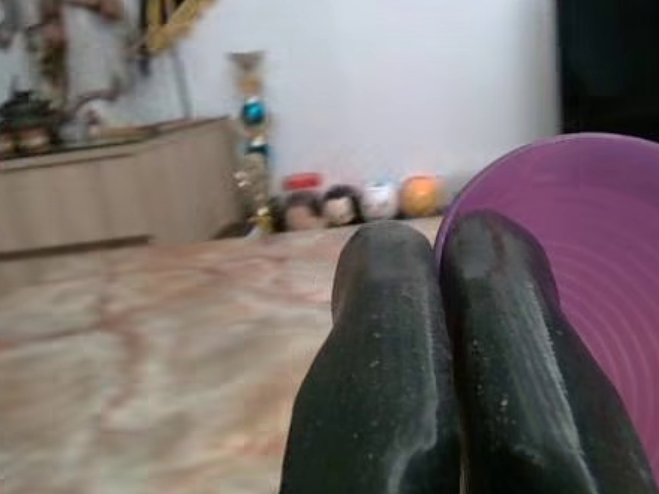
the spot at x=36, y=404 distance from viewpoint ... 562mm
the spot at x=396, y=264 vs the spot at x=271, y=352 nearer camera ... the spot at x=396, y=264
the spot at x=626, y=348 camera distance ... 124mm
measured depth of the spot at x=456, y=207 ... 109mm
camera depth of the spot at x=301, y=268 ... 823mm
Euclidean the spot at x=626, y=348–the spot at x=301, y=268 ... 706mm
